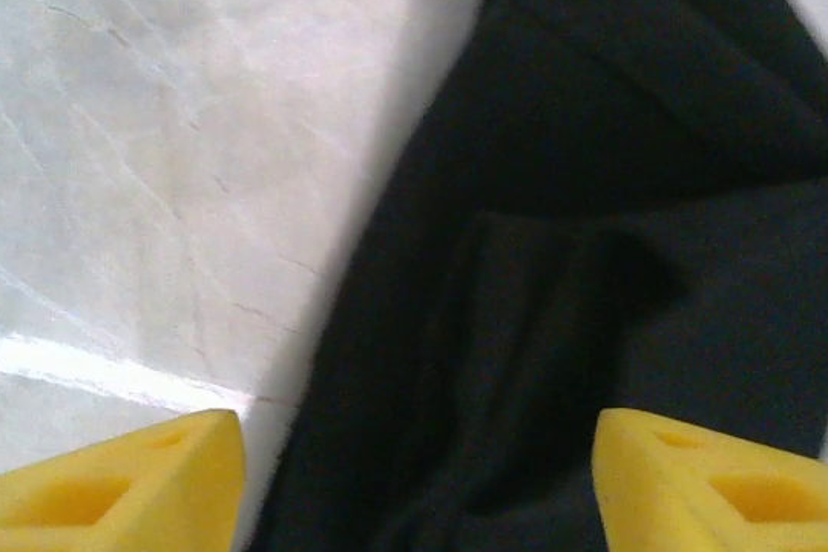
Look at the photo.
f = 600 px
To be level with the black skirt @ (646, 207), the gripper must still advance 11.9cm.
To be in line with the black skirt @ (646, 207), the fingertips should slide 7.9cm to the right.
